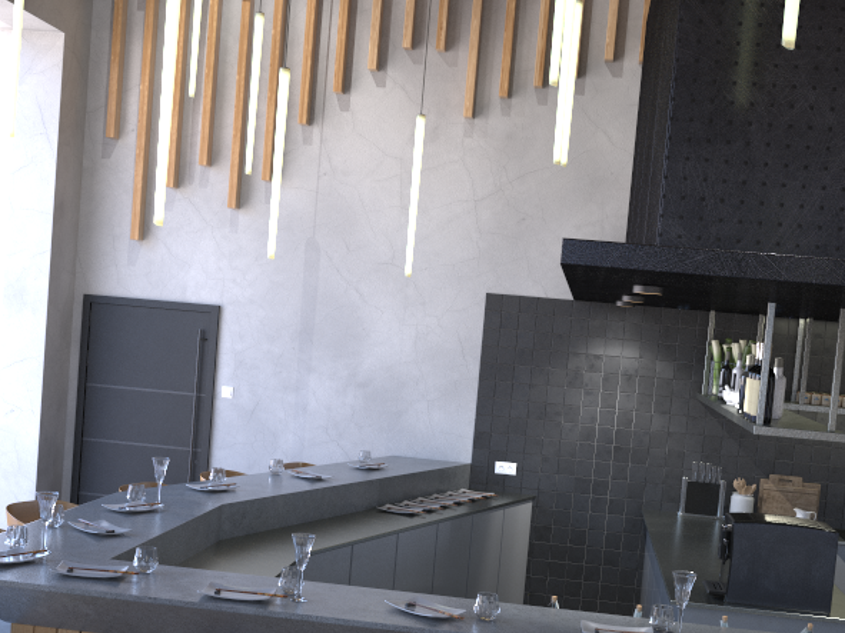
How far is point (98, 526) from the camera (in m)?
5.295
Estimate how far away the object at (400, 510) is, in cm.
760.9
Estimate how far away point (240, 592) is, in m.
4.322
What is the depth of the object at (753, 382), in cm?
624.4
